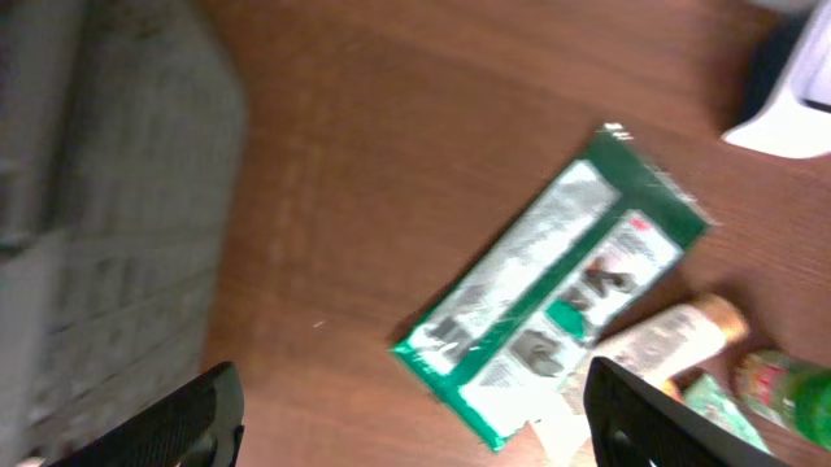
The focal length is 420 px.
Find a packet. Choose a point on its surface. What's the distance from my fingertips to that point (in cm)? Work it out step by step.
Where the fingertips would meet: pixel (412, 382), depth ~ 9.5 cm
Packet: pixel (610, 226), depth ~ 40.1 cm
Forward = object depth - fingertip depth = 40.1 - 9.5 = 30.6 cm
Right of the fingertips ~ 18.6 cm
Down from the fingertips ~ -4.1 cm
Straight-line distance = sqrt(forward**2 + right**2 + down**2) = sqrt(30.6**2 + 18.6**2 + (-4.1)**2) = 36.0 cm
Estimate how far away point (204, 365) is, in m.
0.39
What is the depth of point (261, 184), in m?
0.40
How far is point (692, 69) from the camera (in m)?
0.43
